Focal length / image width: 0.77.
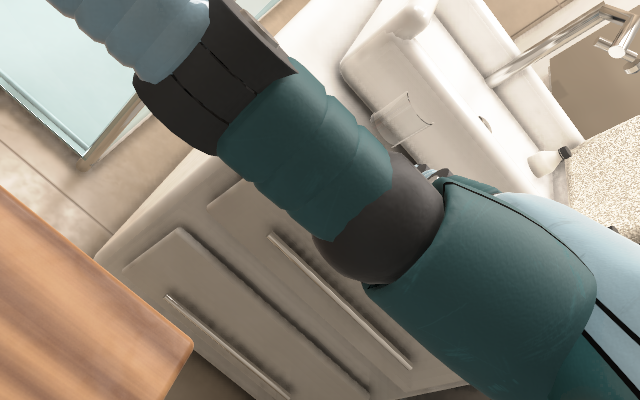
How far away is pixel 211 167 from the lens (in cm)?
89.2

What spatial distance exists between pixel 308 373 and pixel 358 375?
117mm

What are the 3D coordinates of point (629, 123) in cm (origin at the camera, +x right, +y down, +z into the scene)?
(72.0, -17.8, 116.1)

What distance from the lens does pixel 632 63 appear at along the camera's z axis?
43.08 inches

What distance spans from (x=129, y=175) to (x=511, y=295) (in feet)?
4.880

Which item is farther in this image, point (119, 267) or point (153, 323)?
point (119, 267)

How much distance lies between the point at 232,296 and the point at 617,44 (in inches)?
34.61

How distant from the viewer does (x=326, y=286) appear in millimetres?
912

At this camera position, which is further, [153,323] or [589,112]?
[589,112]

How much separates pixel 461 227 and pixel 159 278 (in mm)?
1127

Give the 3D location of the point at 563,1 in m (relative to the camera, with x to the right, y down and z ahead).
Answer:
(1.148, -0.936, 2.352)

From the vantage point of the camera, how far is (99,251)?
4.012ft

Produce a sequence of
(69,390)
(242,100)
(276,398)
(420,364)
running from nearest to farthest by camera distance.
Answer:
(242,100)
(69,390)
(420,364)
(276,398)

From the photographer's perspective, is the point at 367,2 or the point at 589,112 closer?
the point at 367,2

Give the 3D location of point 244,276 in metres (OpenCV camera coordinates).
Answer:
(-0.159, 0.162, 1.053)

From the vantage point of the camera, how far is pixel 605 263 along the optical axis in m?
0.075

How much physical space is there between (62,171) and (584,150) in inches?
51.86

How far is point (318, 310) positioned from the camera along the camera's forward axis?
39.47 inches

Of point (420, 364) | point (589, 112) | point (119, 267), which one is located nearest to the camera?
point (420, 364)

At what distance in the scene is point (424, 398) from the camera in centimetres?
119.0

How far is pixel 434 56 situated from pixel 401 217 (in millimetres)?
1050

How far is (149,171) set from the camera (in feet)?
4.878

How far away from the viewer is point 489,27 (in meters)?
1.137
